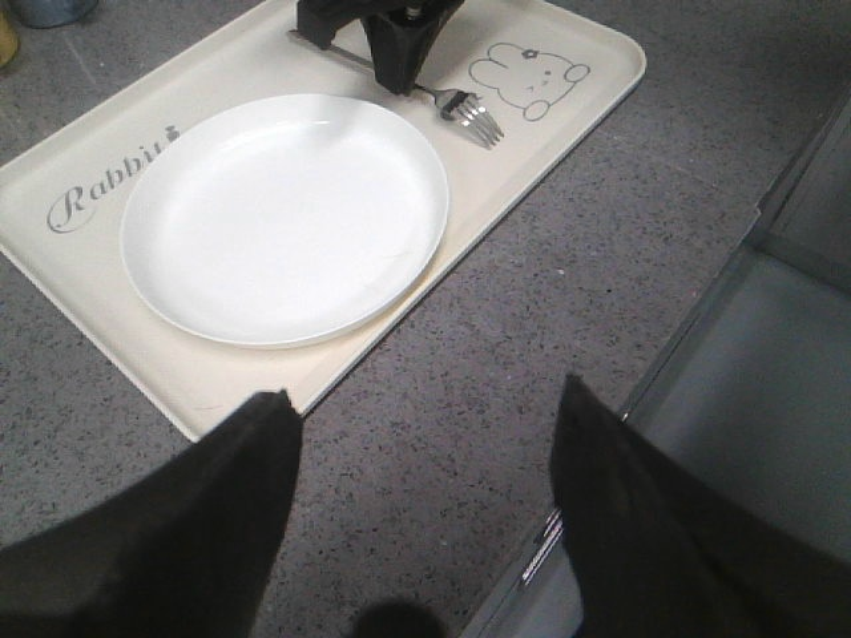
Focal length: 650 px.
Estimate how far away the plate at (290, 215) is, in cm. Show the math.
Real span: about 18.3 cm
Edges: (122, 221), (446, 221)
Span in the image = 446 - 122 = 324 px
Distance from the camera = focal length * real span / span in the image = 650 * 18.3 / 324 = 36.7 cm
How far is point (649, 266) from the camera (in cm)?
35.5
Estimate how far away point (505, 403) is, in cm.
31.6
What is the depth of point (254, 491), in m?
0.098
